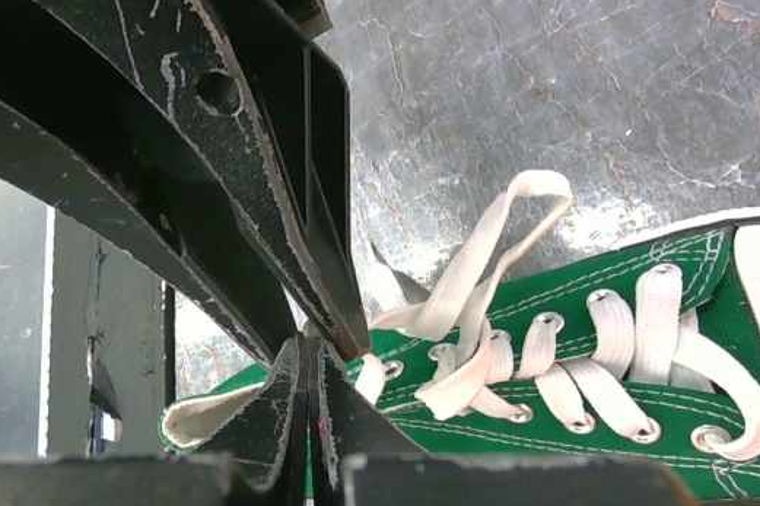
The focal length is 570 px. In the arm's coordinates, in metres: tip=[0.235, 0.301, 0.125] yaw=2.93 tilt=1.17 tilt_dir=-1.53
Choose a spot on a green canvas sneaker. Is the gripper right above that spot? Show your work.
Green canvas sneaker: at (644, 349)
Spot straight below the gripper: (451, 379)
Error right in the picture ≈ 0.074 m
Error up in the picture ≈ 0.003 m
Picture right, in the arm's axes = (cos(yaw), sin(yaw)) = (cos(2.93), sin(2.93)) = (-0.978, 0.210)
Picture up, in the arm's axes = (-sin(yaw), cos(yaw)) = (-0.210, -0.978)
Move = error right · picture right + error up · picture up = 0.074 · (-0.978, 0.210) + 0.003 · (-0.210, -0.978) = (-0.073, 0.013) m
Goal = tip + move = (0.235, 0.301) + (-0.073, 0.013) = (0.162, 0.314) m
Distance to move = √((-0.073)² + 0.013²) = 0.074 m
Lined up (within 0.02 m)? 0.074 ≥ 0.02, so no
